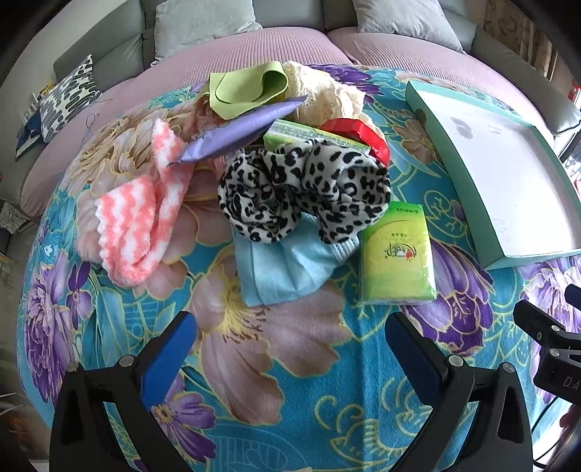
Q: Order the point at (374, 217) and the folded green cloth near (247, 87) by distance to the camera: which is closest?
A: The point at (374, 217)
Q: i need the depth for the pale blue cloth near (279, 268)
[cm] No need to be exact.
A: 13 centimetres
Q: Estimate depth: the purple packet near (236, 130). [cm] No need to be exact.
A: 12 centimetres
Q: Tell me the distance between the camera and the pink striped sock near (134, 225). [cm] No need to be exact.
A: 14 centimetres
